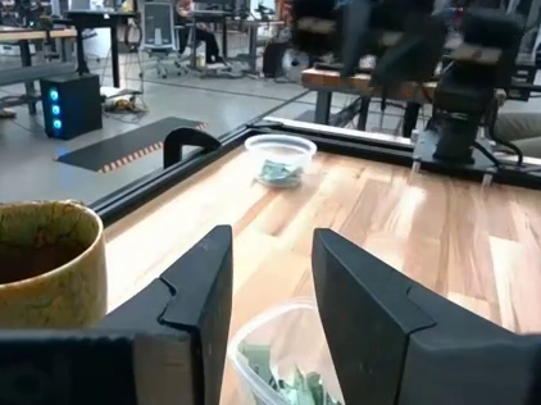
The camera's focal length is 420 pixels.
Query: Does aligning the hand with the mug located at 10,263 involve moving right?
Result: No
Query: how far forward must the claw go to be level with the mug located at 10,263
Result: Around 14.3 cm to go.
